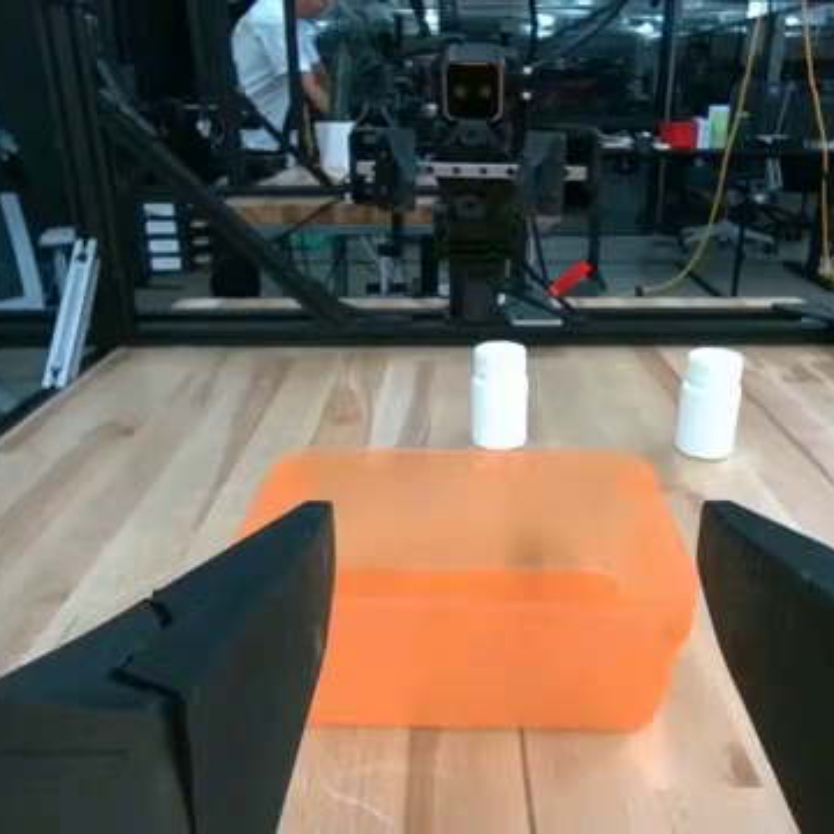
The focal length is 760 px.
In my own camera frame, to point at the orange basket at (517, 582) I have to go down.
The fingertips would draw level with the orange basket at (517, 582) after a forward move of 0.242m.
